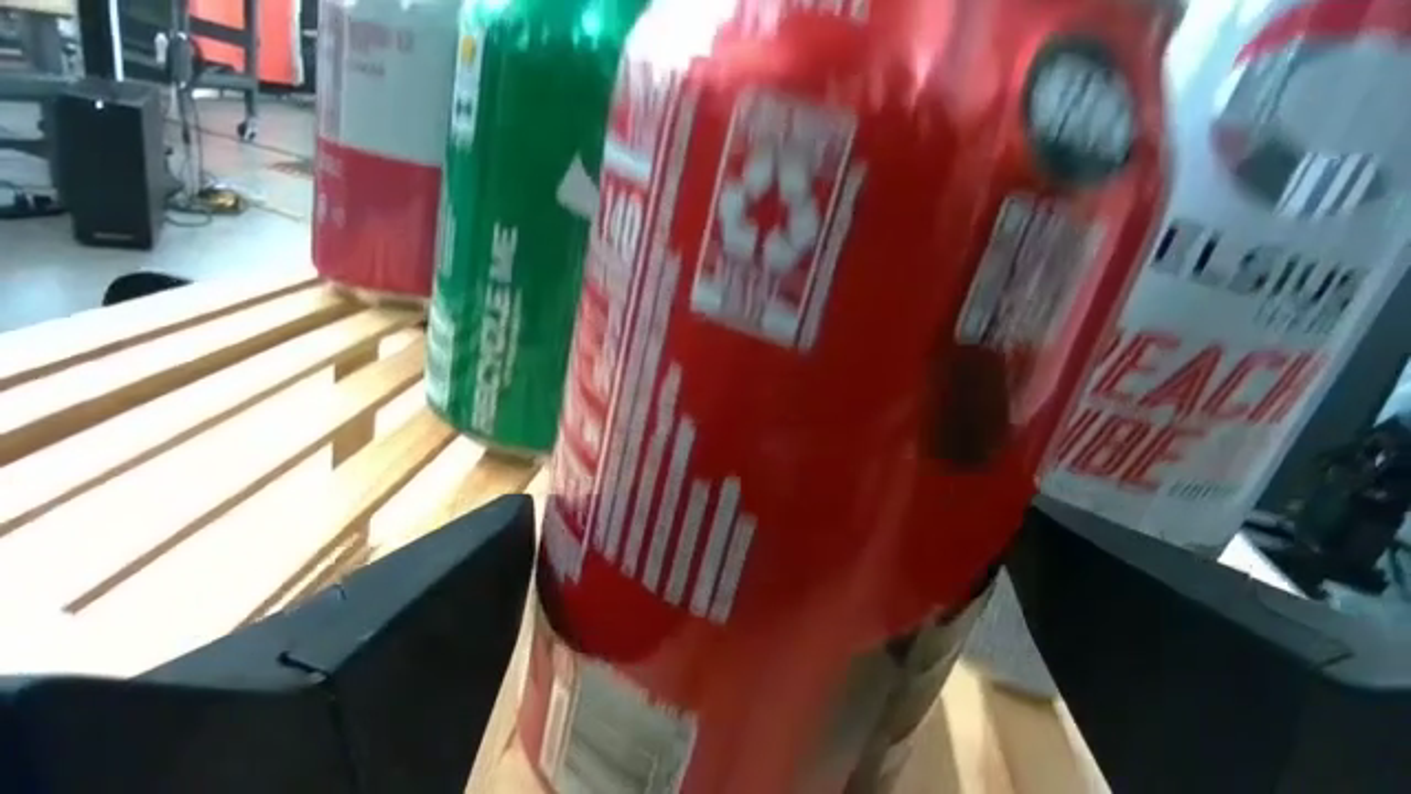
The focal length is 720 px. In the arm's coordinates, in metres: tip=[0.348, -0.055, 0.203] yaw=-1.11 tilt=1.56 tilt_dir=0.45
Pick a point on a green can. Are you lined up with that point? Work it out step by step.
Green can: pixel (497, 221)
Going straight down, the gripper lands at: (702, 751)
Offset right in the image: about -0.067 m
Offset up in the image: about 0.072 m
Image right, in the arm's axes = (cos(yaw), sin(yaw)) = (cos(-1.11), sin(-1.11)) = (0.445, -0.896)
Image up, in the arm's axes = (-sin(yaw), cos(yaw)) = (0.896, 0.445)
Move = offset right * image right + offset up * image up = -0.067 * (0.445, -0.896) + 0.072 * (0.896, 0.445) = (0.035, 0.092) m
New position = tip + move = (0.348, -0.055) + (0.035, 0.092) = (0.383, 0.037) m
Distance to move = sqrt(0.035^2 + 0.092^2) = 0.098 m
Lined up (within 0.02 m)? 0.098 >= 0.02, so no
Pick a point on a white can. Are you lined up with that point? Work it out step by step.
White can: pixel (1257, 312)
Going straight down, the gripper lands at: (702, 751)
Offset right in the image: about 0.067 m
Offset up in the image: about 0.015 m
Image right, in the arm's axes = (cos(yaw), sin(yaw)) = (cos(-1.11), sin(-1.11)) = (0.445, -0.896)
Image up, in the arm's axes = (-sin(yaw), cos(yaw)) = (0.896, 0.445)
Move = offset right * image right + offset up * image up = 0.067 * (0.445, -0.896) + 0.015 * (0.896, 0.445) = (0.043, -0.053) m
New position = tip + move = (0.348, -0.055) + (0.043, -0.053) = (0.391, -0.108) m
Distance to move = sqrt(0.043^2 + (-0.053)^2) = 0.068 m
Lined up (within 0.02 m)? 0.068 >= 0.02, so no
